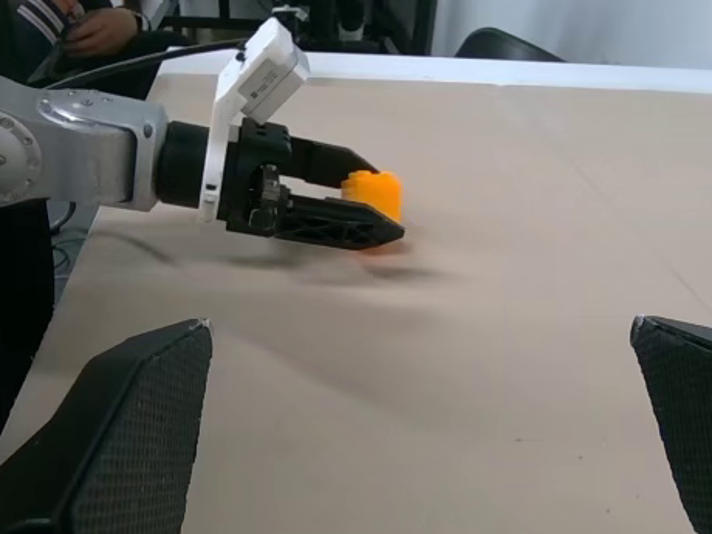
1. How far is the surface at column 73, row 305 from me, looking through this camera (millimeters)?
Roughly 320 mm from the viewpoint.
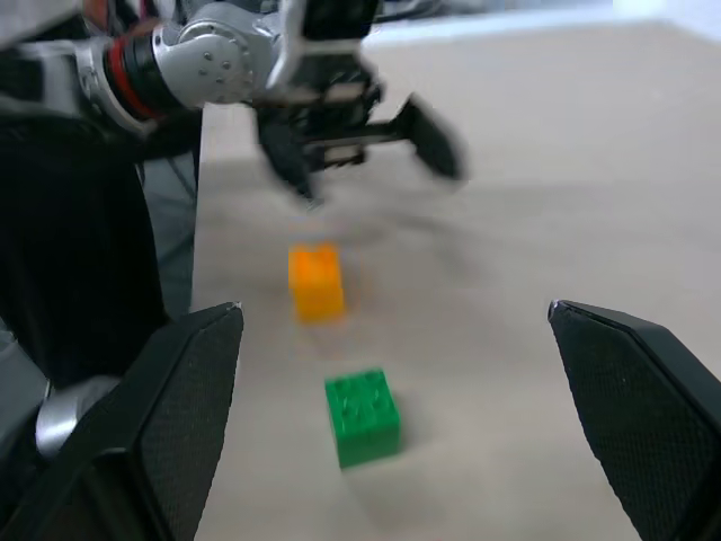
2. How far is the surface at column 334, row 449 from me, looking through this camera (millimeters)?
Roughly 222 mm from the viewpoint.
